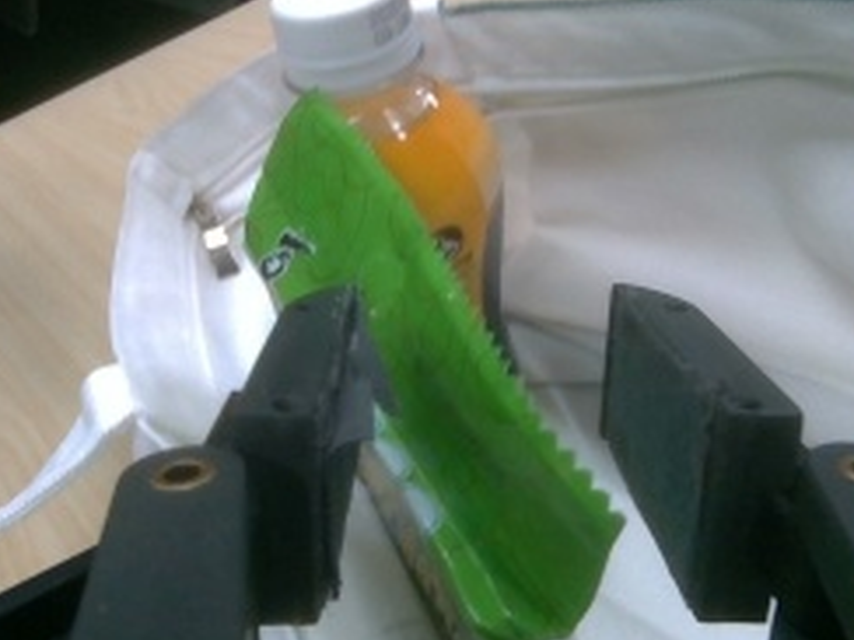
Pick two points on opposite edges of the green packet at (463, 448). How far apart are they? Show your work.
True span ≈ 10.1 cm
Endpoints: (288, 121), (566, 639)
Apparent span = sqrt((566 - 288)^2 + (639 - 121)^2) = 588 px
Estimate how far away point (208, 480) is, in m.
0.07
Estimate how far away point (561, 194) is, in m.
0.29
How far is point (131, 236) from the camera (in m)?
0.25
